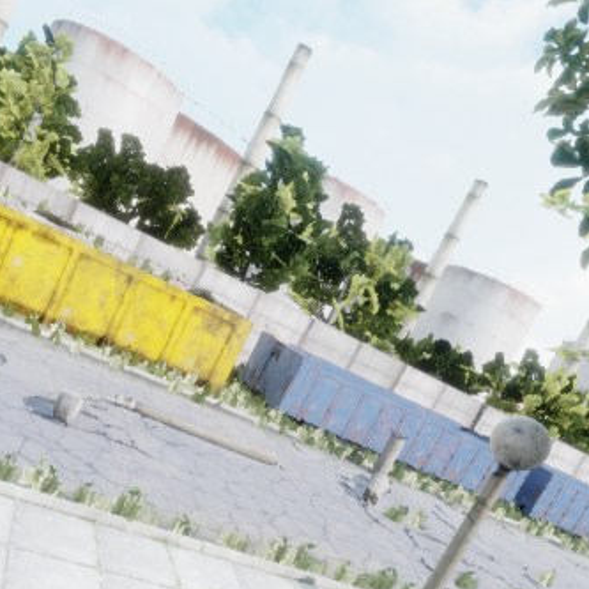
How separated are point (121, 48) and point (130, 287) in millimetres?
39989

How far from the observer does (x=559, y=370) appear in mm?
36694

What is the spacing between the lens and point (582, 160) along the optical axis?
3.83 meters

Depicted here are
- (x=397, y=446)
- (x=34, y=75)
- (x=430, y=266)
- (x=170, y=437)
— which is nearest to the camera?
(x=170, y=437)

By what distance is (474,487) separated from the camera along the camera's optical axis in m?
23.2

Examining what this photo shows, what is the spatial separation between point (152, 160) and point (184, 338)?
41856 millimetres

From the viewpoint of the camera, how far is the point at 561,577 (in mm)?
16877

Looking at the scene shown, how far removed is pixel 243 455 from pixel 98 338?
6438 millimetres

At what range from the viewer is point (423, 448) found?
21943mm

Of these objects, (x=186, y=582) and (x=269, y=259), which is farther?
(x=269, y=259)

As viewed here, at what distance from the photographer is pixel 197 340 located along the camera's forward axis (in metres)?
17.6

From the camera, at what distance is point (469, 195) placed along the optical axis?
67.6 metres

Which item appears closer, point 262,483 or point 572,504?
point 262,483

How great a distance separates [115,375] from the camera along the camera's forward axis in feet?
46.4

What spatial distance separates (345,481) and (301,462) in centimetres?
126

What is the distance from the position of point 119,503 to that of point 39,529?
46.9 inches

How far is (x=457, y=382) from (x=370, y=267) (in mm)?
9308

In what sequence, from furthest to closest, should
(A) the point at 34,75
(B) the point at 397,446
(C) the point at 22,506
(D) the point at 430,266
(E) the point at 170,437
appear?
(D) the point at 430,266
(A) the point at 34,75
(B) the point at 397,446
(E) the point at 170,437
(C) the point at 22,506

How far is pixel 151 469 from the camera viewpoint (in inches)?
360

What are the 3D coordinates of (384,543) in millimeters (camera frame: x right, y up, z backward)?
(1881, -5268, -11572)

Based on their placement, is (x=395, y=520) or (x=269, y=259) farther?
(x=269, y=259)

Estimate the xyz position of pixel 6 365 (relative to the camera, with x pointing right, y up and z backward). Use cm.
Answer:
(-569, -139, -1046)

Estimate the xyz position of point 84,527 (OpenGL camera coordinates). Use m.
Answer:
(-2.55, -2.83, -6.28)
